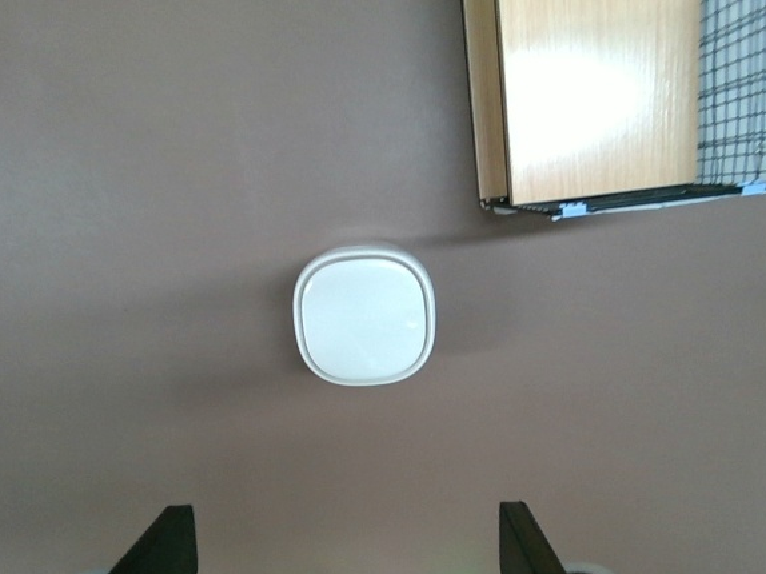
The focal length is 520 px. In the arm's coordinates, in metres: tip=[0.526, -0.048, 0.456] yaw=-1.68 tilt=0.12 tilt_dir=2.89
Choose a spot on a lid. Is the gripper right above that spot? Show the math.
Lid: at (363, 314)
Going straight down, the gripper lands at: (381, 291)
Offset right in the picture ≈ -0.017 m
Offset up in the picture ≈ -0.021 m
Picture right, in the arm's axes = (cos(yaw), sin(yaw)) = (cos(-1.68), sin(-1.68)) = (-0.109, -0.994)
Picture up, in the arm's axes = (-sin(yaw), cos(yaw)) = (0.994, -0.109)
Move = offset right × picture right + offset up × picture up = -0.017 × (-0.109, -0.994) + (-0.021) × (0.994, -0.109) = (-0.019, 0.019) m
New position = tip + move = (0.526, -0.048) + (-0.019, 0.019) = (0.507, -0.029) m
Distance to move = √((-0.019)² + 0.019²) = 0.027 m
Lined up (within 0.02 m)? 0.027 ≥ 0.02, so no
